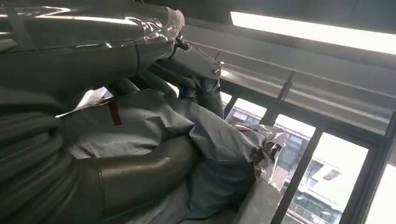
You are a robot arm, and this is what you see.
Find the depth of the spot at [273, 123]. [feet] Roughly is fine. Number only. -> 6
